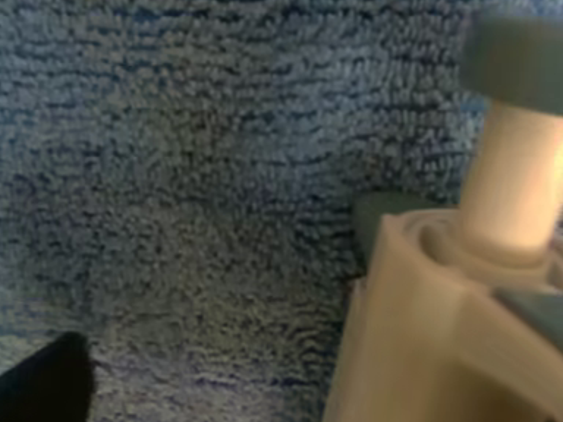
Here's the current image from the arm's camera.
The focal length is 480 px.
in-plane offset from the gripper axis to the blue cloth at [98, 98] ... Left: 1.1 in, up: 2.1 in
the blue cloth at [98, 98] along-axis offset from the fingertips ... 0.3 in
